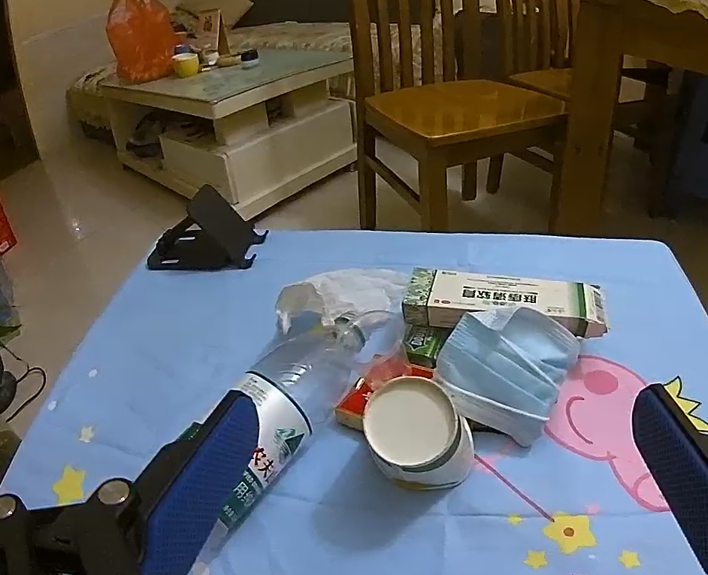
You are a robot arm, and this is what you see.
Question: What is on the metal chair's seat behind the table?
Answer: The chair is wooden, not metal, and its seat looks empty.

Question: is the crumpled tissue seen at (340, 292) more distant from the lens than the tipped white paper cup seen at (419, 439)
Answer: yes

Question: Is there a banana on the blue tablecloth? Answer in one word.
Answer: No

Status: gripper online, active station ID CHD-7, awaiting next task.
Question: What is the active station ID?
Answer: The active station ID is CHD-7.

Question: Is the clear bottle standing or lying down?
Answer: The clear bottle is lying on its side.

